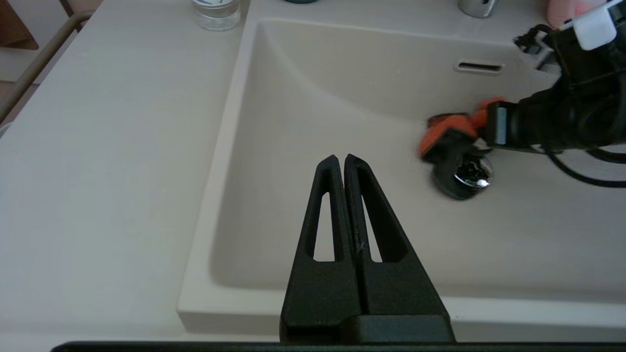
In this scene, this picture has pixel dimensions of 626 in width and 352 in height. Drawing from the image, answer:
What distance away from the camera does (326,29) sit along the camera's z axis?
0.388 meters

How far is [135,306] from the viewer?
0.817 ft

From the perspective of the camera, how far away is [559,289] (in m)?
0.357

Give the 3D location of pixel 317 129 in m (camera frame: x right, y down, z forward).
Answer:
(0.005, -0.070, 0.424)

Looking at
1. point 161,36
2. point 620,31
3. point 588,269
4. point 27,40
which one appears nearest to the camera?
point 620,31

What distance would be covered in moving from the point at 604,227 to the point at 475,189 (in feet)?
0.533

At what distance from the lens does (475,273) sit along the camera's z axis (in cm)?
36.3

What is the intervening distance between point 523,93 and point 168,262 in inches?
19.51

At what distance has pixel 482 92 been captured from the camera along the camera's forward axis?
0.442m

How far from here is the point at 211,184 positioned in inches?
9.41

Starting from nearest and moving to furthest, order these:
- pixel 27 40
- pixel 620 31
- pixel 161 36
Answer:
pixel 620 31 → pixel 161 36 → pixel 27 40

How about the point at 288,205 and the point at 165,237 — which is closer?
the point at 165,237

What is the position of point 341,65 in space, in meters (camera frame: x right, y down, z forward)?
(0.037, -0.153, 0.417)

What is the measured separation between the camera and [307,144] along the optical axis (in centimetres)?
40.6

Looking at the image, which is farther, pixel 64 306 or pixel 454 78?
pixel 454 78

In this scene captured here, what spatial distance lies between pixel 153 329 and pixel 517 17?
568 millimetres

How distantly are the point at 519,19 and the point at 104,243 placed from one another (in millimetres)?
569

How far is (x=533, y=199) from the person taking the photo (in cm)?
41.4

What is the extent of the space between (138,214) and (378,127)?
326mm

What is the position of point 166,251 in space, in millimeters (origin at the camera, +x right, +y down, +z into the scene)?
(-129, 62, 275)

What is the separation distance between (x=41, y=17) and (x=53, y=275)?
0.488m

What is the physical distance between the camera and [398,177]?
16.56 inches
